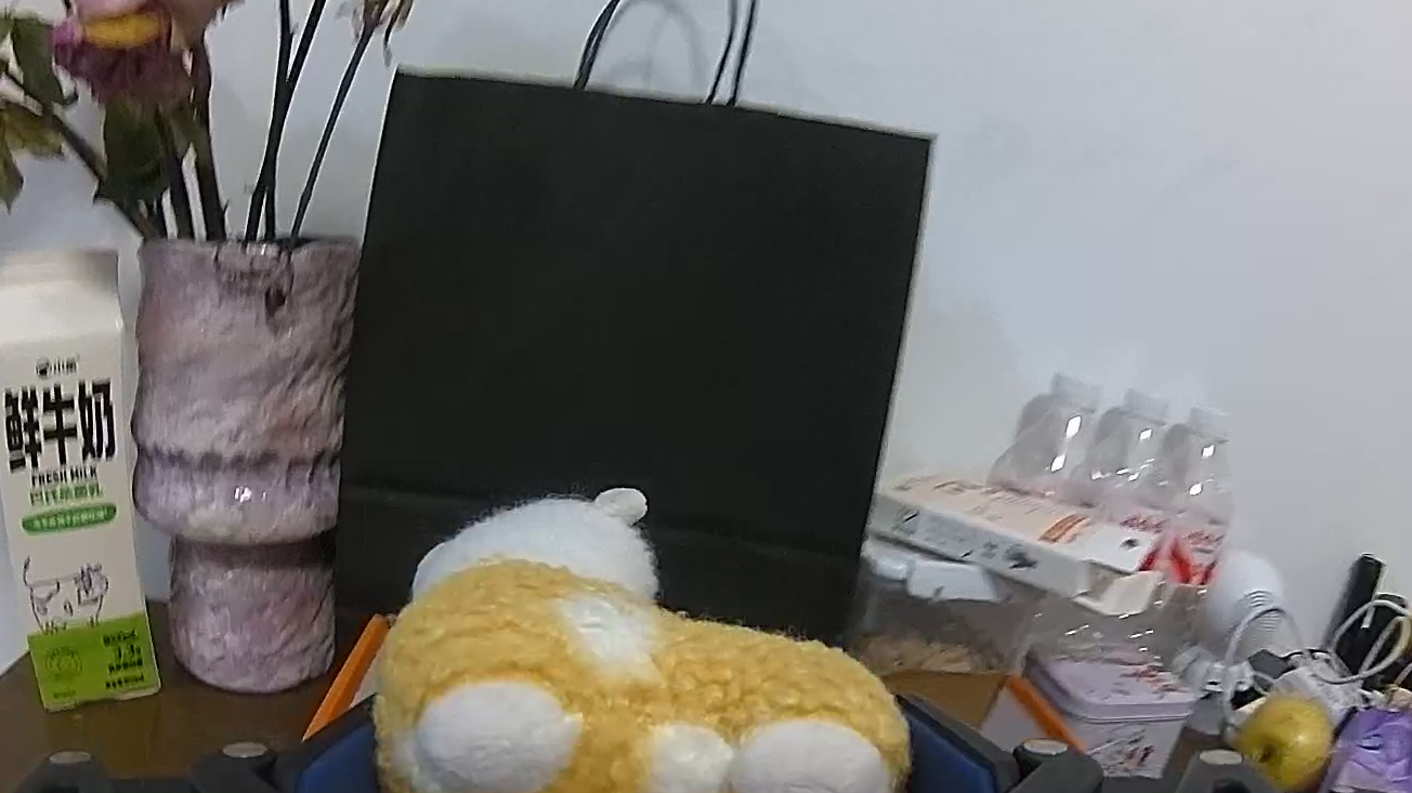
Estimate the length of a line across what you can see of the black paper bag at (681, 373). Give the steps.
Real span ≈ 24.8 cm
Edges: (356, 335), (889, 398)
Apparent span = sqrt((889 - 356)^2 + (398 - 335)^2) = 537 px
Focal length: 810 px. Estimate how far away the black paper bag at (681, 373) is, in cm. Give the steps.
Depth = focal length * real span / apparent span = 810 * 24.8 / 537 = 37.4 cm
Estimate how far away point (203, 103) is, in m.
0.280
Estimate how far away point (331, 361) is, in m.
0.368
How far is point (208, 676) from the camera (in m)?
0.395
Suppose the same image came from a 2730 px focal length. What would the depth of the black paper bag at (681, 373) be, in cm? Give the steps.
Depth = focal length * real span / apparent span = 2730 * 24.8 / 537 = 126.1 cm
